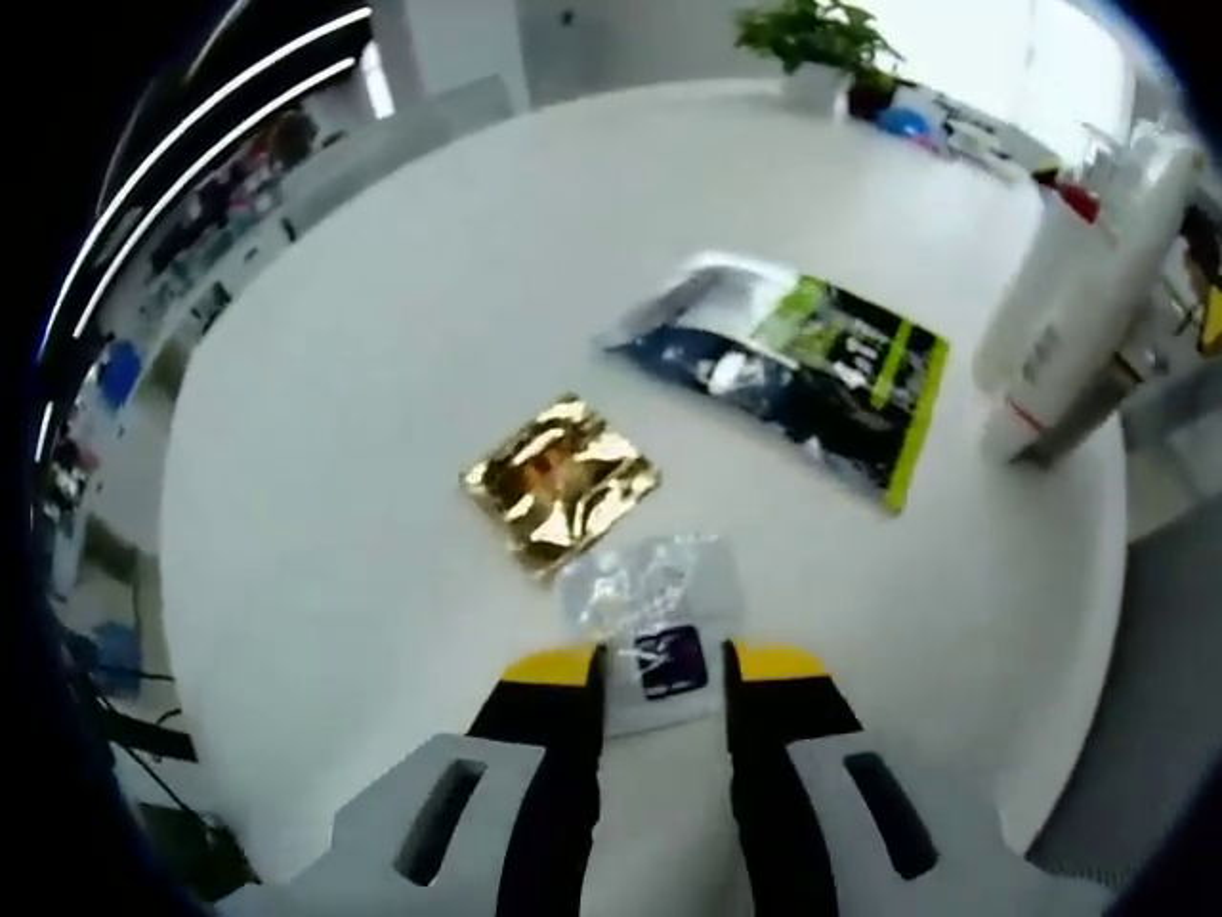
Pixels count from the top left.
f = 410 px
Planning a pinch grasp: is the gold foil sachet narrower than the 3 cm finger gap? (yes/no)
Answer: No.
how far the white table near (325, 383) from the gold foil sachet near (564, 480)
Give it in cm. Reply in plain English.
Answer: Straight-line distance, the white table to the gold foil sachet: 20.4 cm.
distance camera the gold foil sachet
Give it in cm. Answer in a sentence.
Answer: The camera's distance to the gold foil sachet comes out to 15.6 cm.
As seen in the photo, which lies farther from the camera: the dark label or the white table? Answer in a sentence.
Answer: Between the white table and the dark label, the one that lies farther from the camera is the white table.
